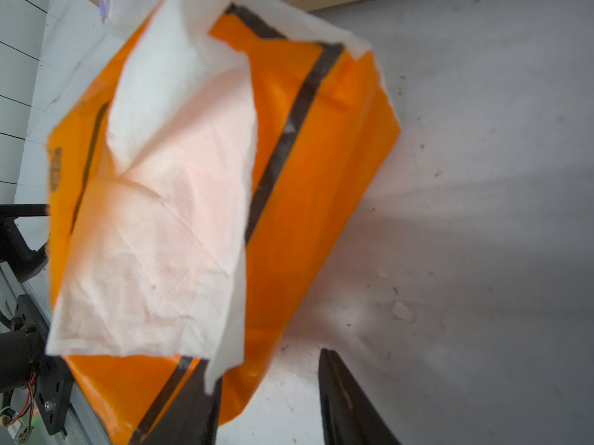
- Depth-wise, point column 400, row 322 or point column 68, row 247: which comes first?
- point column 68, row 247
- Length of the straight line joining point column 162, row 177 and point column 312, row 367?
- 10.6 centimetres
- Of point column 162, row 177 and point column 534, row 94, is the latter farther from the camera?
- yes
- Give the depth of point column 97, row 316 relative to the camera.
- 7.7 centimetres
